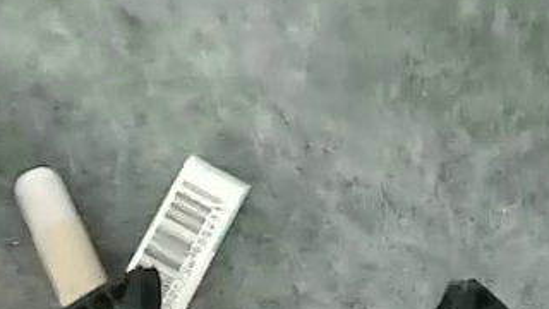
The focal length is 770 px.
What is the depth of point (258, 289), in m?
0.187
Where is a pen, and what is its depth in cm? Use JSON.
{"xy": [76, 254], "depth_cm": 18.8}
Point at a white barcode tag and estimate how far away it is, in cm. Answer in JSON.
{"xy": [186, 225], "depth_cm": 17.2}
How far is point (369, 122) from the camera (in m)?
0.181
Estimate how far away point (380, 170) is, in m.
0.181
